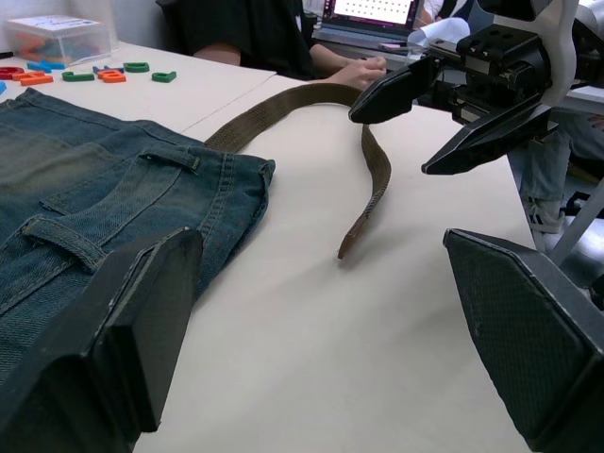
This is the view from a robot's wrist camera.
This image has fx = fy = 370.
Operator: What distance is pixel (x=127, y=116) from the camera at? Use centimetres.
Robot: Roughly 49.5 cm from the viewpoint.
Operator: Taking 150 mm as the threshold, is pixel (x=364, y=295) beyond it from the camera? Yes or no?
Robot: yes
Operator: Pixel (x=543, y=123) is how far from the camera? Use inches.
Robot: 8.9 in, roughly.
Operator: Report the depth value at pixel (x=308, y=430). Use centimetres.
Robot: 18.1 cm from the camera.
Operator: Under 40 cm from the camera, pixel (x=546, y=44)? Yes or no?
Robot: yes
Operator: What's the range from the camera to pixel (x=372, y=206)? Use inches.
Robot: Depth: 13.2 in.
